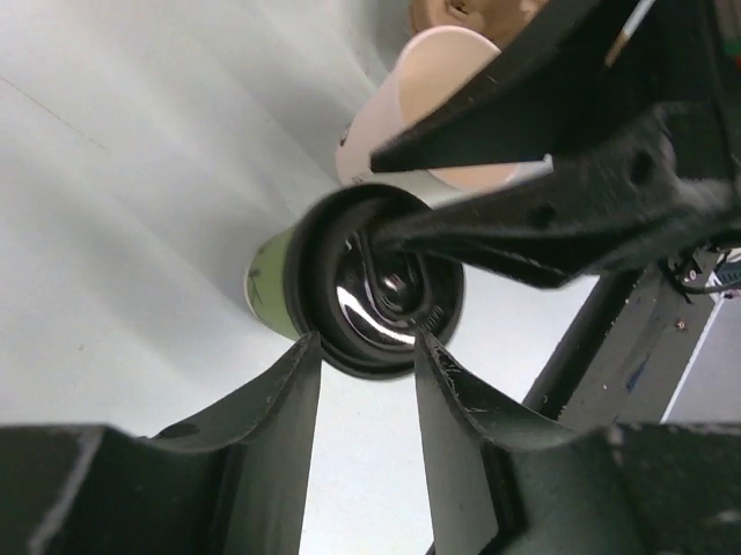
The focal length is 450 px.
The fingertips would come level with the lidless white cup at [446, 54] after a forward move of 17.3 cm.
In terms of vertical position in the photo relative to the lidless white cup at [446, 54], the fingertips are further down.
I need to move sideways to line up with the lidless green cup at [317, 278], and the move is 2.0 cm left.
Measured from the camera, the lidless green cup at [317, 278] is 17.8 cm away.
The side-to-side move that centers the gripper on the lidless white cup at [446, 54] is 4.2 cm right.
